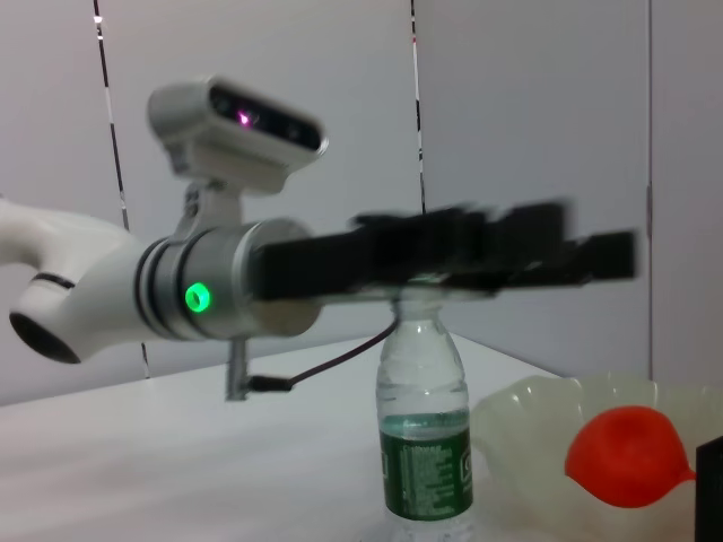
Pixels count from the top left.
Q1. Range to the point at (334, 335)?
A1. It's roughly 967 millimetres from the lens.

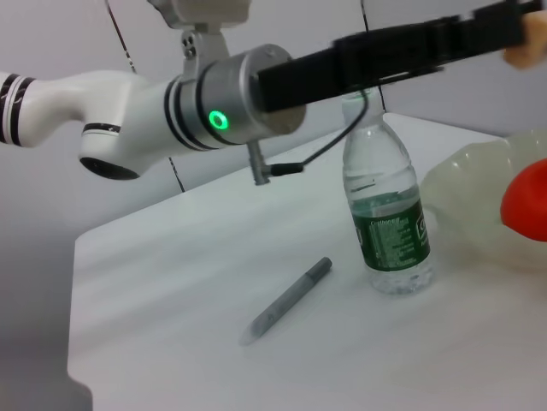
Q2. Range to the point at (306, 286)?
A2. It's roughly 502 millimetres from the lens.

